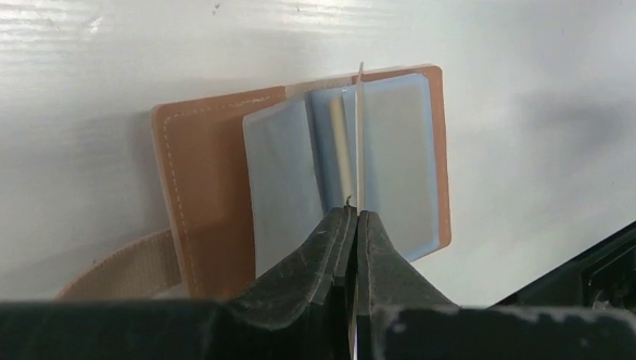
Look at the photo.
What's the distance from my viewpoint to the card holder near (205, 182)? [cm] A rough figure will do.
roughly 19 cm
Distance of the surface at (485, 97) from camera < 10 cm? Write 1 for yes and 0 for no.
0
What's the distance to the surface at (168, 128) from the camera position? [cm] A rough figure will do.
roughly 18 cm
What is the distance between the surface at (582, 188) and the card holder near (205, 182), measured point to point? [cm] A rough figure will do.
roughly 31 cm
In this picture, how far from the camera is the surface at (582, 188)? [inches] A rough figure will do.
roughly 14 in
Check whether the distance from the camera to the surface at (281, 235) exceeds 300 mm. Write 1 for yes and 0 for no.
0
